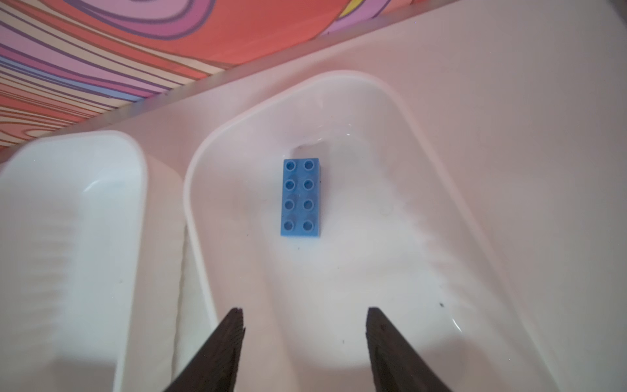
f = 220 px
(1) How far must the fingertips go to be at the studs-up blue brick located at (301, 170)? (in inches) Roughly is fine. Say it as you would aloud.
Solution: Five inches
